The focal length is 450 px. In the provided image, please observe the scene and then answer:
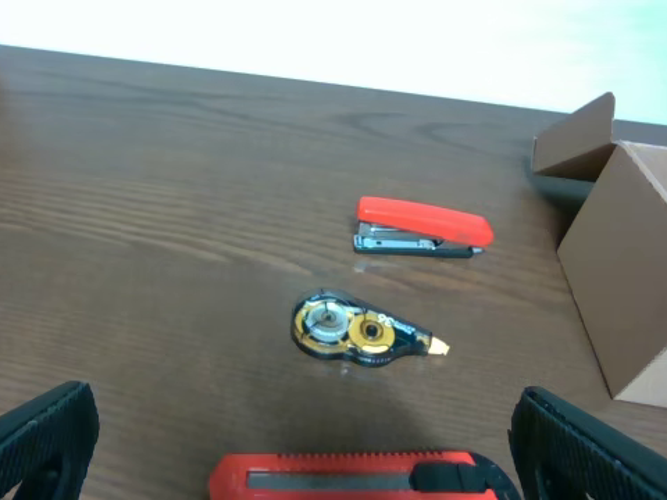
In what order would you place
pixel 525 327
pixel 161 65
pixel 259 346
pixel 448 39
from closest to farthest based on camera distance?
1. pixel 259 346
2. pixel 525 327
3. pixel 448 39
4. pixel 161 65

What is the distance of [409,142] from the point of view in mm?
489

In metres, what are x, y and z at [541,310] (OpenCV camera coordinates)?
(0.145, 0.042, 0.325)

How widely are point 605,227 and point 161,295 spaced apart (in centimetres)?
30.1

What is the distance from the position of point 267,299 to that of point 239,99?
0.32 metres

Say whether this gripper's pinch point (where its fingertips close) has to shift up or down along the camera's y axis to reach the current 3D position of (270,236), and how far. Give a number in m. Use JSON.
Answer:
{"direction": "up", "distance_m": 0.044}

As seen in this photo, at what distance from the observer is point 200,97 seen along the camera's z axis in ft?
1.73

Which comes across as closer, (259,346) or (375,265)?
(259,346)

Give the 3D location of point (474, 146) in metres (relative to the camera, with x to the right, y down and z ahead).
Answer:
(0.151, -0.111, 0.497)

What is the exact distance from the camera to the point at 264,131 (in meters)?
0.48

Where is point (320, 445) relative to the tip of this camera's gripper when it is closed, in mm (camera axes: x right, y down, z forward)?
(0, 68, 141)

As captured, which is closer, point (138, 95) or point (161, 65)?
point (138, 95)

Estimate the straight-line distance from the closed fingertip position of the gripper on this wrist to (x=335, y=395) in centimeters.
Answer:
17.1

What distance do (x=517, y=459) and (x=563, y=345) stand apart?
0.770 feet

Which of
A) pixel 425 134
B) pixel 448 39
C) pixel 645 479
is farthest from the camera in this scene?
pixel 448 39

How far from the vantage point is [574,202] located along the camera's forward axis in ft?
1.42

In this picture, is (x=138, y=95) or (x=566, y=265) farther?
(x=138, y=95)

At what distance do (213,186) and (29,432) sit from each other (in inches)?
13.41

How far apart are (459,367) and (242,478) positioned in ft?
0.47

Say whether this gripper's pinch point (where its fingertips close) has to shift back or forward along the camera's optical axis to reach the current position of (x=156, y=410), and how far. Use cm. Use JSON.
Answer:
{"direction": "forward", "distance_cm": 14.3}

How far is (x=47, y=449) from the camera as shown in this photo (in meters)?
0.08

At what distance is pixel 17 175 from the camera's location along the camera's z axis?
1.247 feet

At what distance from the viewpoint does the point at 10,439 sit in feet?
0.22

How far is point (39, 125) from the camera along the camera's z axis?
44.6cm

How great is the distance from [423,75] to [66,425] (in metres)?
0.57

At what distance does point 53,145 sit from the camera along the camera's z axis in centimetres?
42.2

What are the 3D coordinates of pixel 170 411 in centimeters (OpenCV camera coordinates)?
(-8.9, 8.8, 23.9)
